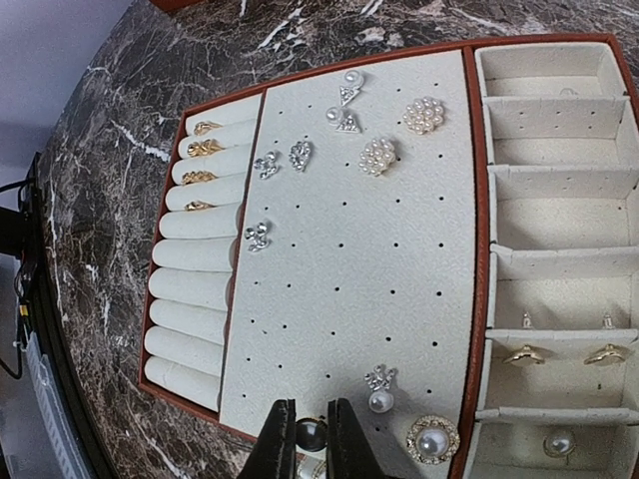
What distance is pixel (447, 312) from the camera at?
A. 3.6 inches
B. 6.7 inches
A
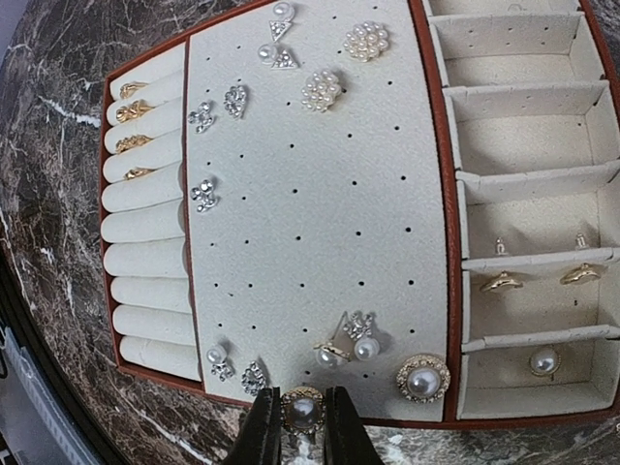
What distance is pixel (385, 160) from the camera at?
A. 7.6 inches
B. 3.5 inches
B
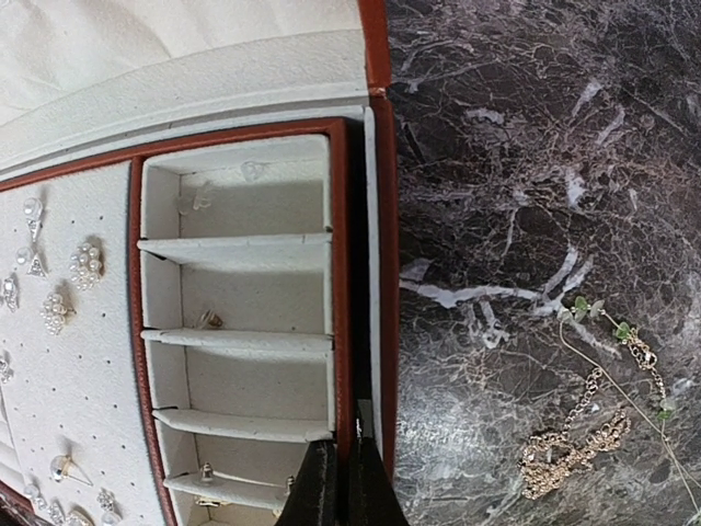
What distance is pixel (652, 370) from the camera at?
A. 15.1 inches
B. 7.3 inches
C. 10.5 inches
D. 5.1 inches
D
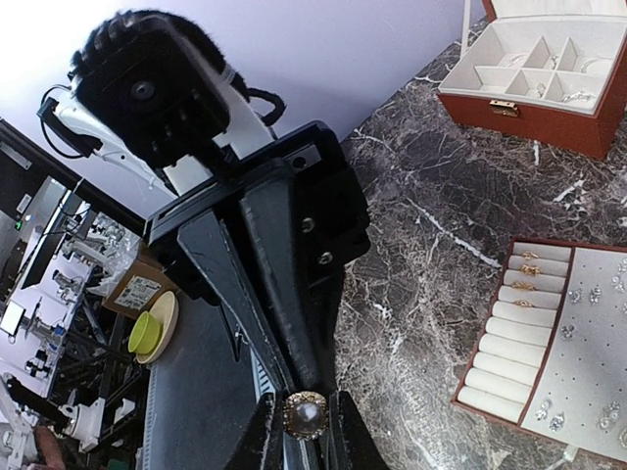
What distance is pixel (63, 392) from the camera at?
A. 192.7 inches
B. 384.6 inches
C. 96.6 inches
C
